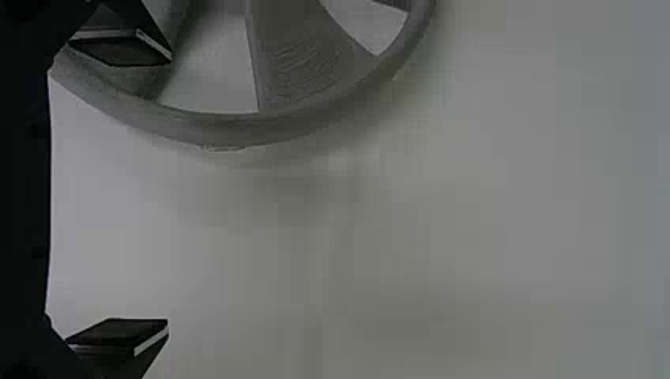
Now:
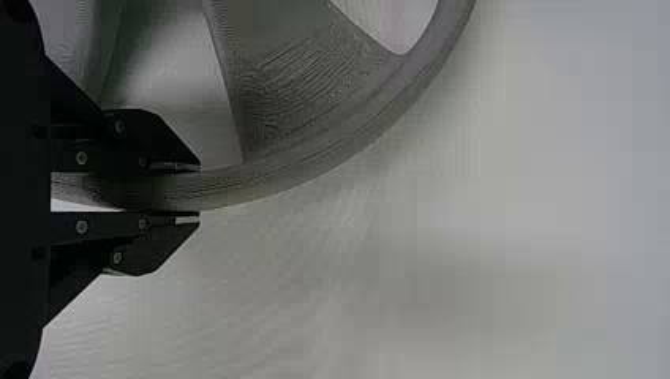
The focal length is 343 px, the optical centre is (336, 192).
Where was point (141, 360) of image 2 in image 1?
[177, 288]
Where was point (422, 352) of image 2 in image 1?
[395, 286]
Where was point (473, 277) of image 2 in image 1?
[433, 226]
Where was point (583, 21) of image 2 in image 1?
[509, 34]
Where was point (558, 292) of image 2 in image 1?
[502, 239]
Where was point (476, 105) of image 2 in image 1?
[430, 96]
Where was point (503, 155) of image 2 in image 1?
[452, 133]
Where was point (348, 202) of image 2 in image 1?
[334, 168]
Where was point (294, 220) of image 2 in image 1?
[294, 181]
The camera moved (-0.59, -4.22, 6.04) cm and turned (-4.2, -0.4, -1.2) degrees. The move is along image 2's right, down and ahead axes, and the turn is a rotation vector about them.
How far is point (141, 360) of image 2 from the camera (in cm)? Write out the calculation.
In image 1: (177, 288)
Lens distortion: small
Corrected for the turn = (177, 288) rotated by (4.2, 0.4, 1.2) degrees = (181, 258)
Shift in y = 258 - 360 = -102 px
Pixels from centre = 258 - 192 = 66 px
Depth = (focal length * move down - pixels from centre * move ahead) / shift = (343 * (-4.22) - 66 * 6.04) / (-102) = (-1447.46 - 398.64) / (-102) = -1846.1 / (-102) = 18.1 cm
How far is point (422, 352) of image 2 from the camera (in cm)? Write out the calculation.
In image 1: (395, 286)
Lens distortion: small
Corrected for the turn = (395, 286) rotated by (4.2, 0.4, 1.2) degrees = (395, 261)
Shift in y = 261 - 352 = -91 px
Pixels from centre = 261 - 192 = 69 px
Depth = (focal length * move down - pixels from centre * move ahead) / shift = (343 * (-4.22) - 69 * 6.04) / (-91) = (-1447.46 - 416.76) / (-91) = -1864.22 / (-91) = 20.5 cm
